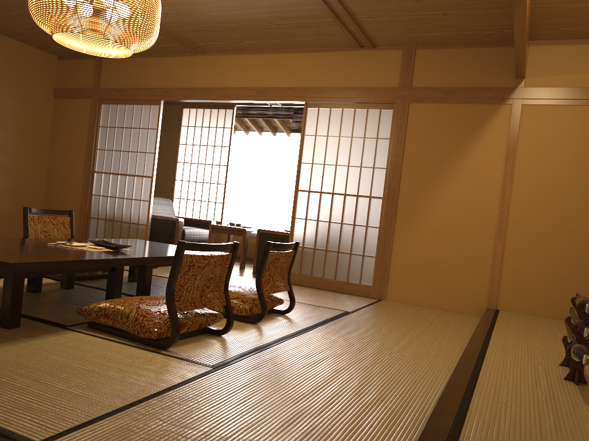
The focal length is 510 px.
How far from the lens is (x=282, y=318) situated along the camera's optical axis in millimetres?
3583

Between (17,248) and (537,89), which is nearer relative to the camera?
(17,248)

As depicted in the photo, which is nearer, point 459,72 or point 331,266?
point 459,72

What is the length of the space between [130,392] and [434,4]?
3607 millimetres

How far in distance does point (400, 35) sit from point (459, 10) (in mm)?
748

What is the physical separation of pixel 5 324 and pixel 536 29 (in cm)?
443

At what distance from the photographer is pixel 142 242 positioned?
14.2 ft

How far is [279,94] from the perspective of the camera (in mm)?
5493

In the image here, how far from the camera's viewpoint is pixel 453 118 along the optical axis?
15.6 ft

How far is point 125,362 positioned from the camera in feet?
7.38

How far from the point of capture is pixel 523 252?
14.8 feet

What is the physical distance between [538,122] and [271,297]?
283 centimetres

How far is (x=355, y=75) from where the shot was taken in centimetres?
516

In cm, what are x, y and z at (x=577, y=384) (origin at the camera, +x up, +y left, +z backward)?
(-72, -132, -237)

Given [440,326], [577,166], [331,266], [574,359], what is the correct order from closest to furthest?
1. [574,359]
2. [440,326]
3. [577,166]
4. [331,266]

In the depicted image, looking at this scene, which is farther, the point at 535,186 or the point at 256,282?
the point at 535,186

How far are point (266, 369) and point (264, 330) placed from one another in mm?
782

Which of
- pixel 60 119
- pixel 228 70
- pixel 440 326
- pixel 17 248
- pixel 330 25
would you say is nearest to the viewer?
pixel 17 248

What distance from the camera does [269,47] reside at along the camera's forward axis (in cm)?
549

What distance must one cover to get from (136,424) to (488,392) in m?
1.39

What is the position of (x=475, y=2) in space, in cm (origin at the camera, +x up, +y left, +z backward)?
(174, -138, -389)

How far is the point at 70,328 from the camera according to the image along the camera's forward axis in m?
2.71

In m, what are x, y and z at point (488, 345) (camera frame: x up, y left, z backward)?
(-0.68, -1.15, -3.01)
